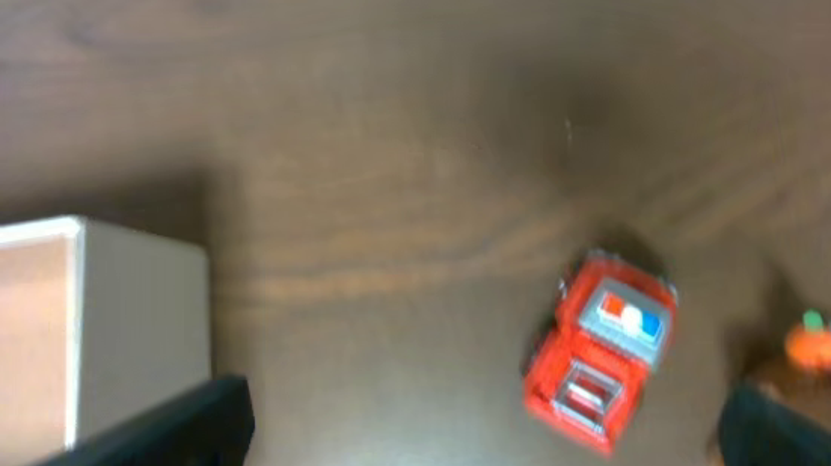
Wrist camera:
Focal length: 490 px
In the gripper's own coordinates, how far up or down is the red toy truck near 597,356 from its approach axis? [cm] You'd move 7.8 cm down.
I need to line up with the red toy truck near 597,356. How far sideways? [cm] 5.7 cm to the right, roughly.
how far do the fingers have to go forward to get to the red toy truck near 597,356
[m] 0.119 m in the pointing direction.
